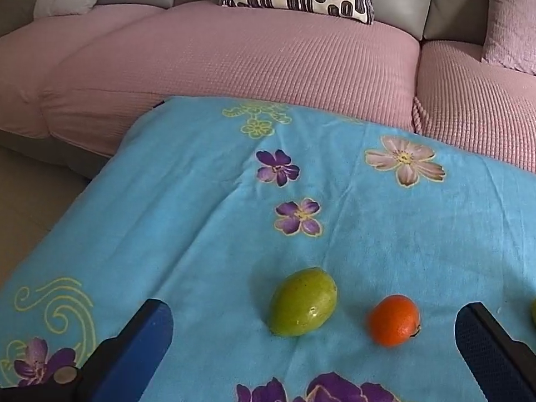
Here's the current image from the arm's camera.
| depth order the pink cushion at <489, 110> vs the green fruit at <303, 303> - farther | the pink cushion |
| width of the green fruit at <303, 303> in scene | 42 mm |
